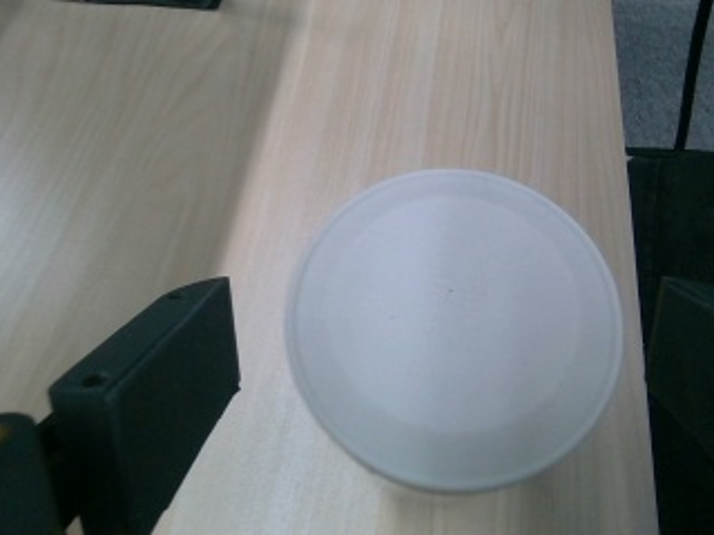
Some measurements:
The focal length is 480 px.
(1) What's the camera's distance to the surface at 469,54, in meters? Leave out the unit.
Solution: 0.360
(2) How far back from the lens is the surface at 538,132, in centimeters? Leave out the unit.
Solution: 32.1
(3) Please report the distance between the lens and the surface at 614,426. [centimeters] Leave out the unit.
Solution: 23.4
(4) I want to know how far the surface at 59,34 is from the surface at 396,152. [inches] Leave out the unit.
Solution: 12.2
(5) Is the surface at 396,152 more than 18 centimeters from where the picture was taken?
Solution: Yes
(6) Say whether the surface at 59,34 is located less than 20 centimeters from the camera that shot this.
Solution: No
